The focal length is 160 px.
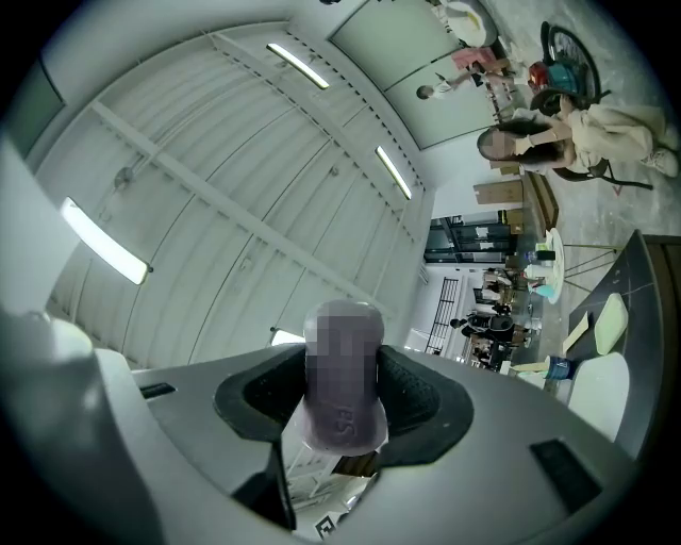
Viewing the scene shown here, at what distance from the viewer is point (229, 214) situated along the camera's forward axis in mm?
1318

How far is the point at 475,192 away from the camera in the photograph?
10.832 ft

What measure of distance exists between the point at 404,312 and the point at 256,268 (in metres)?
2.722

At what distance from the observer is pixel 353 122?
240.7 cm

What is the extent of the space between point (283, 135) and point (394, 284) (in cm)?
307.9

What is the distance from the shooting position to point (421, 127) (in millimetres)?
2924

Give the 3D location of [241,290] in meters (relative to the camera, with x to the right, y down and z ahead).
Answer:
(-1.021, 0.241, 1.472)

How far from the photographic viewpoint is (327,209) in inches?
82.88

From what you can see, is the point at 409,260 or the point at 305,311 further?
the point at 409,260

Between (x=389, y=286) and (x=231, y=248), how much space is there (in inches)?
105.11

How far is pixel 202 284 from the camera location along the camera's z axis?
124.1 centimetres

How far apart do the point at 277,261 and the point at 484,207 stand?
5.471 meters

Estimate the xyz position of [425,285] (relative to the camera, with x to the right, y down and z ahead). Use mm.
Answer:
(4659, 1094, 8418)

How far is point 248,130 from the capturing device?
1.379 metres

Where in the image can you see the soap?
(343,357)

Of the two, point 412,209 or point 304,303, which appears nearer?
point 304,303

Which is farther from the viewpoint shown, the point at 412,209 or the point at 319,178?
the point at 412,209

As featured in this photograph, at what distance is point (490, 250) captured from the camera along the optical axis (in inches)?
199.75
